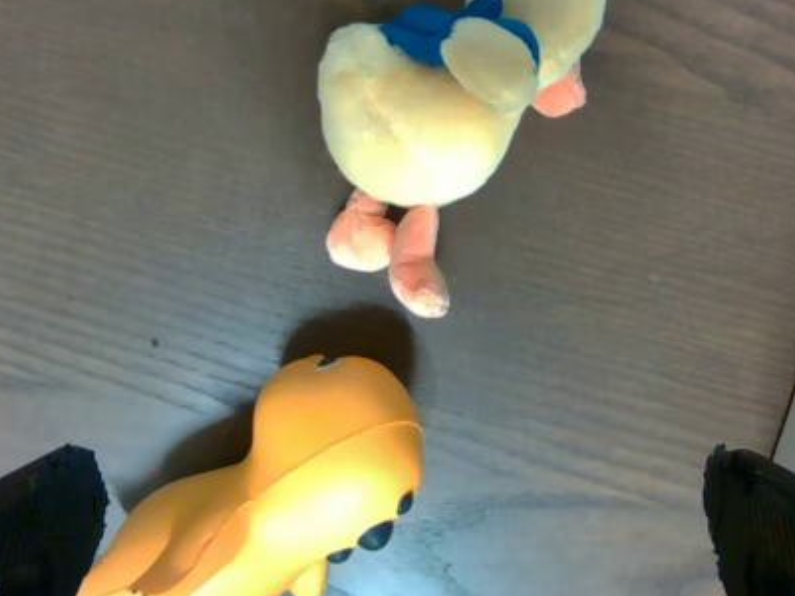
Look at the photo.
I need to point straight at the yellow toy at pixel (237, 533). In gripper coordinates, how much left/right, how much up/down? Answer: Left by 5.1 centimetres; down by 9.9 centimetres
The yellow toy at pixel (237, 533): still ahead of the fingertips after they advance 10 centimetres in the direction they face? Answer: No
